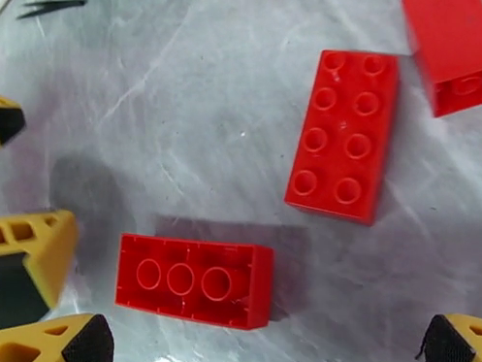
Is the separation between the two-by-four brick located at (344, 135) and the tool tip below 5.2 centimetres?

Nope

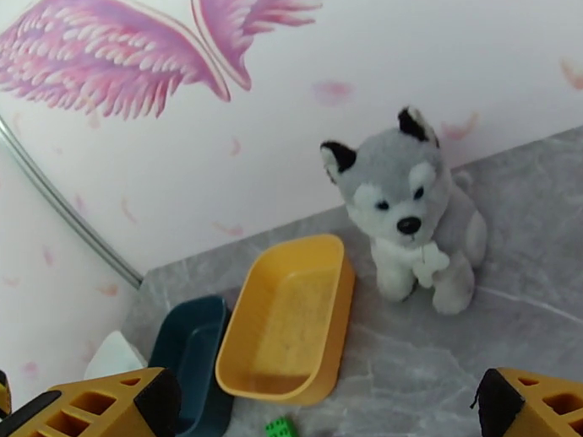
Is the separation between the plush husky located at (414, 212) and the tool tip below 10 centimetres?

Nope

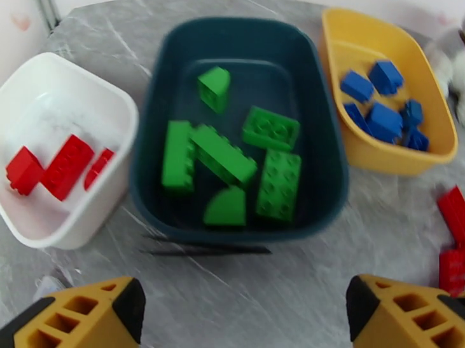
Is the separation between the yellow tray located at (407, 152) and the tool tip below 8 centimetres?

Nope

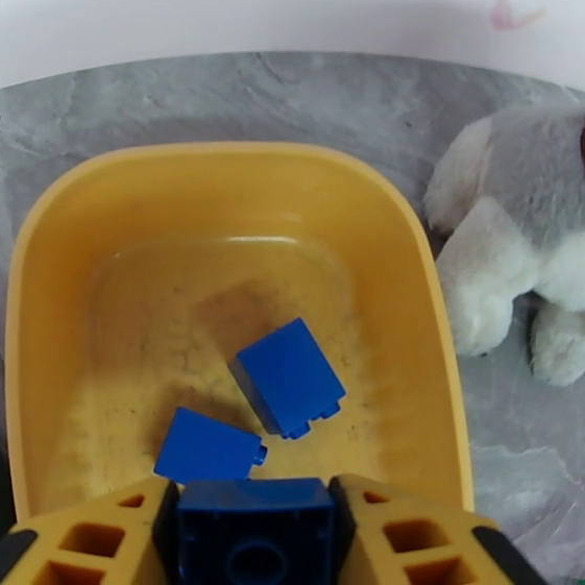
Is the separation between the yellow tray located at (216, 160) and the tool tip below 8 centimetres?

Nope

